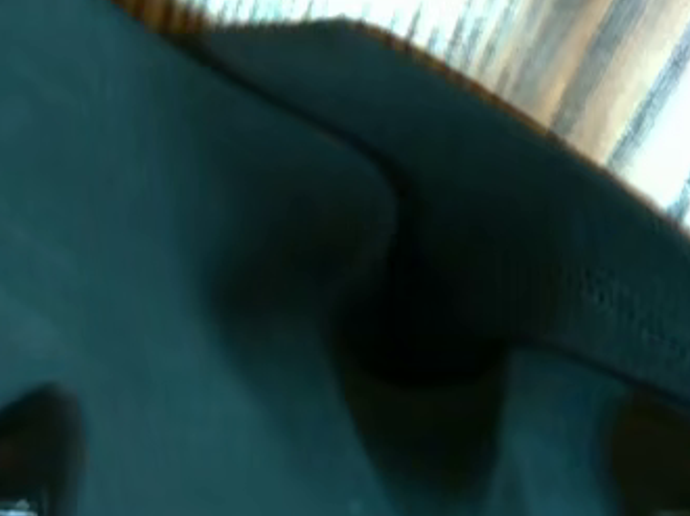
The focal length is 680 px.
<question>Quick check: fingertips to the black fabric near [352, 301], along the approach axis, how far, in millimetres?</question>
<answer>26</answer>
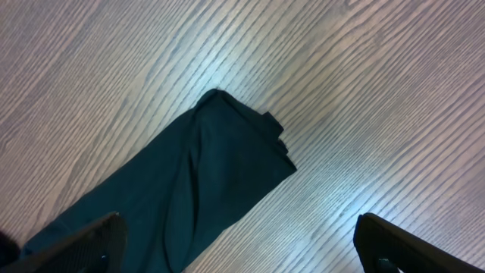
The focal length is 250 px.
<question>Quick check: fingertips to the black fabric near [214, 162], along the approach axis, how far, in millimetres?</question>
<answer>178</answer>
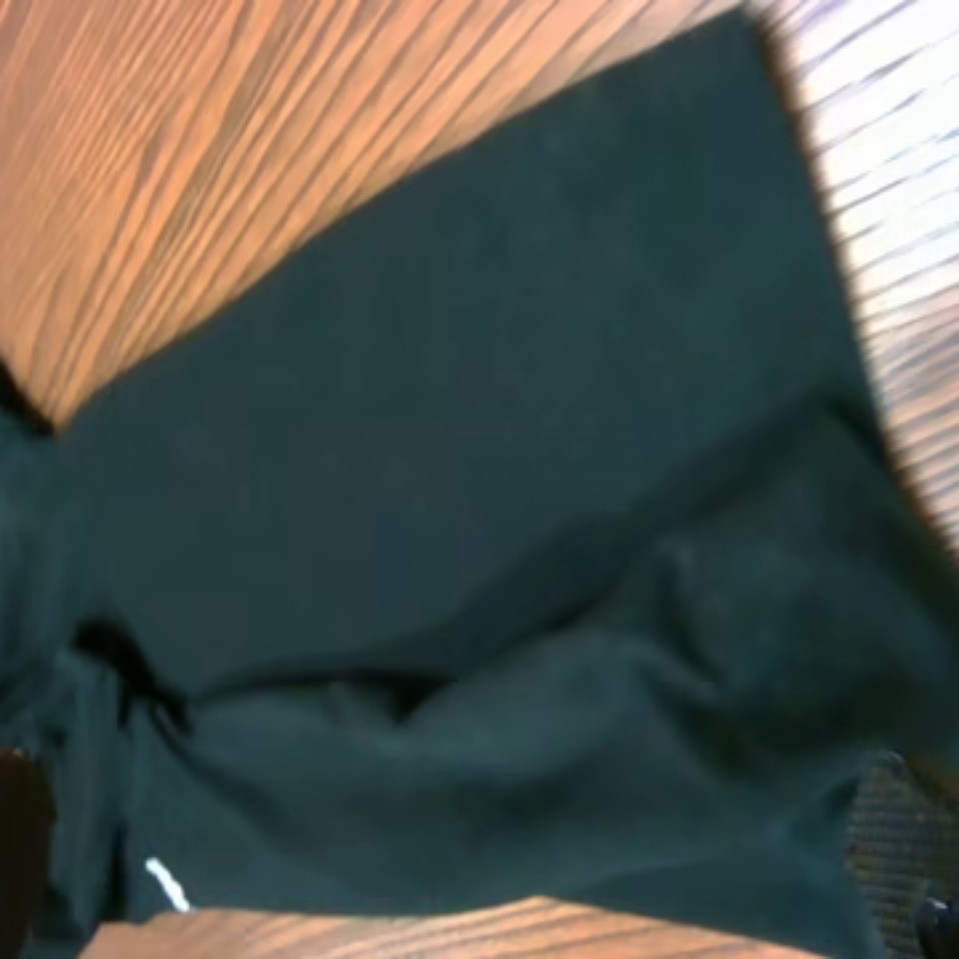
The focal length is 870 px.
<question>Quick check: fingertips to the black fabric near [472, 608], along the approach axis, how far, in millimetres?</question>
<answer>177</answer>
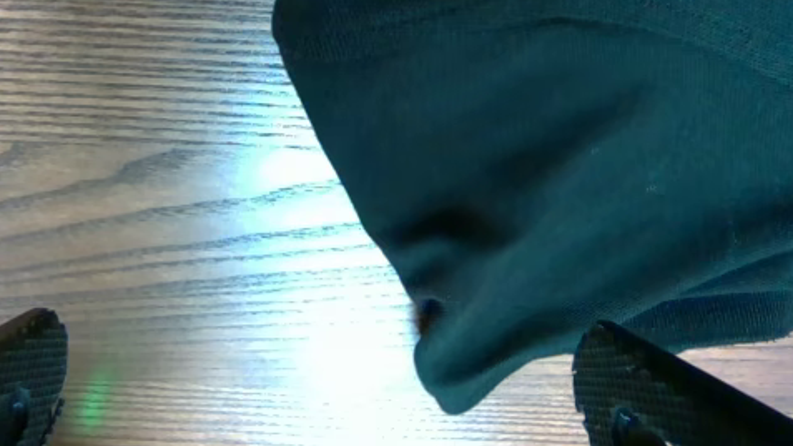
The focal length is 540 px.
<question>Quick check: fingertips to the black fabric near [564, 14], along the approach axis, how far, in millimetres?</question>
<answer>53</answer>
